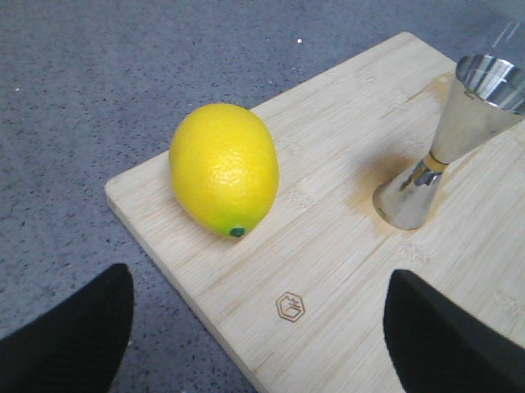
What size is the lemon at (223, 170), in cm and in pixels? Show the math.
Actual span ≈ 7.9 cm
Edges: (216, 103), (231, 236)
Span in the image = √((231 − 216)² + (236 − 103)²) = 134 px
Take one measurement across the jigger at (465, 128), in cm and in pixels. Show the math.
Actual span ≈ 12.3 cm
Edges: (402, 228), (509, 62)
Span in the image = √((509 − 402)² + (228 − 62)²) = 197 px
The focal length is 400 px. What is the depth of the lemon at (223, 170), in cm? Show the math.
Depth = focal length × actual span / span in the image = 400 × 7.9 / 134 = 23.6 cm
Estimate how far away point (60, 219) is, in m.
0.260
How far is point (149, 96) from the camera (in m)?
0.346
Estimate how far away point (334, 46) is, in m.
0.449
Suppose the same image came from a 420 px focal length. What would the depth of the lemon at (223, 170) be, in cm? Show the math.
Depth = focal length × actual span / span in the image = 420 × 7.9 / 134 = 24.8 cm
